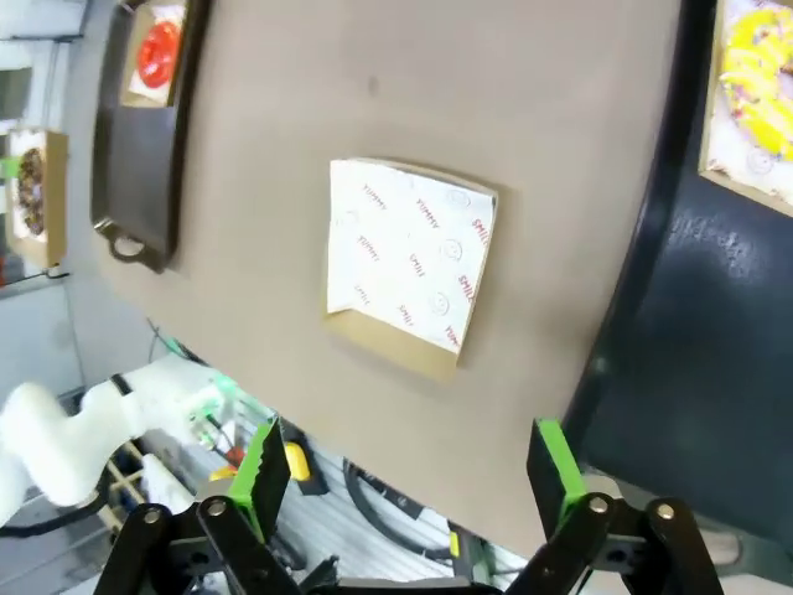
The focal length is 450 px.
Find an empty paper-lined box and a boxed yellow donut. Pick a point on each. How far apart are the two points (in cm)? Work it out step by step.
Empty paper-lined box: pixel (409, 260), depth ~ 34.3 cm
Boxed yellow donut: pixel (756, 74), depth ~ 16.3 cm
Gap in the image plane ~ 20.5 cm
Depth gap = 34.3 - 16.3 = 18.0 cm
Straight-line distance = sqrt(gap in the image plane**2 + depth gap**2) = sqrt(20.5**2 + 18.0**2) = 27.3 cm
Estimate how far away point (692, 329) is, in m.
0.247
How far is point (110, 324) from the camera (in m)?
2.666
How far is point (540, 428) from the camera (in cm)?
12.5
